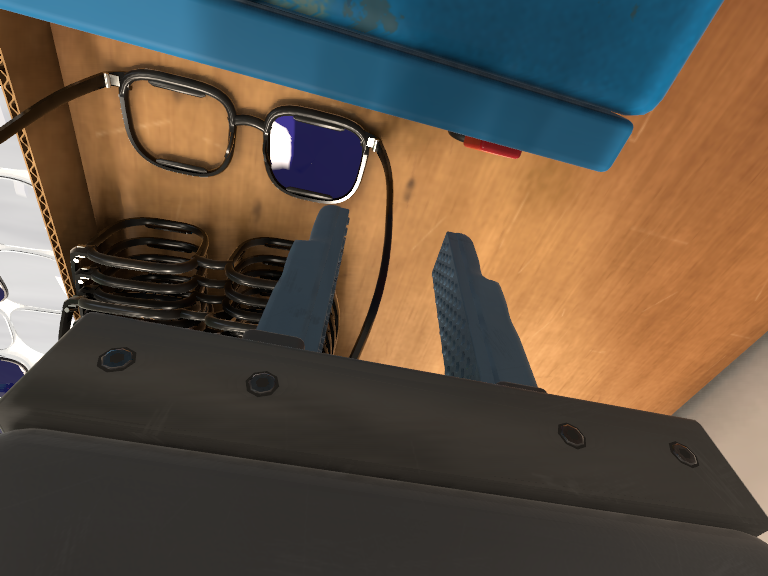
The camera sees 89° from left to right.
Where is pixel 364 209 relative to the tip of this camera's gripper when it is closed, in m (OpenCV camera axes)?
(-0.016, -0.031, 0.093)

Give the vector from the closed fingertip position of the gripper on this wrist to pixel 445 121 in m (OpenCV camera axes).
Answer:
(0.015, -0.032, -0.035)

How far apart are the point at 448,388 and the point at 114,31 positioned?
4.76 inches

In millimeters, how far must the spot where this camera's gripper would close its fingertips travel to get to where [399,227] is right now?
104

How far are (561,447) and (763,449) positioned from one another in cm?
39.2

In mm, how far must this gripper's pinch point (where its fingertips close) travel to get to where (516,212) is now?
131

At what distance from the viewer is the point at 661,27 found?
0.10 meters

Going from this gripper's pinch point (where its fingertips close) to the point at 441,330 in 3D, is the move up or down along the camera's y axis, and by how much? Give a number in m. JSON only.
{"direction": "down", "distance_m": 0.031}

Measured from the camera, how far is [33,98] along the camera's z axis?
0.18 metres

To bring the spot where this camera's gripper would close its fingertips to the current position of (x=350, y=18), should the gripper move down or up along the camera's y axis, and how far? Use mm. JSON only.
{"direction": "up", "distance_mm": 52}

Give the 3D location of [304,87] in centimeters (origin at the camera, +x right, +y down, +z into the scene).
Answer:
(-2.2, -5.7, 11.1)

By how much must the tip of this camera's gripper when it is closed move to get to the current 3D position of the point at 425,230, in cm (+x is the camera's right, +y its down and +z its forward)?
(2.4, -2.0, 10.4)

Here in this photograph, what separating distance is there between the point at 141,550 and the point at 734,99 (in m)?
0.31

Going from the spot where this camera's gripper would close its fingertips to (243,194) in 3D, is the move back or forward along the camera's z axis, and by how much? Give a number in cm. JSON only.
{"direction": "forward", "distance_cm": 8.5}

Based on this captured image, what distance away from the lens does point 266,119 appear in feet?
0.68

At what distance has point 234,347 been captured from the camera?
6.3cm

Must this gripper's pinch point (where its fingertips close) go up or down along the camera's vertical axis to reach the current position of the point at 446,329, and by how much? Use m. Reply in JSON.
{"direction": "down", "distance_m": 0.031}

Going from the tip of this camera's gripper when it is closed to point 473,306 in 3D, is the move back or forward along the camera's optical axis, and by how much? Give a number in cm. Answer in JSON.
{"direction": "back", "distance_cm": 4.0}

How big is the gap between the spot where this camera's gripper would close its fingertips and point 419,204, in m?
0.10

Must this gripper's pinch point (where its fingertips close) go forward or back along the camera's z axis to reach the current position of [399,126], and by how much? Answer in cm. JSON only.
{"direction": "forward", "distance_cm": 6.5}
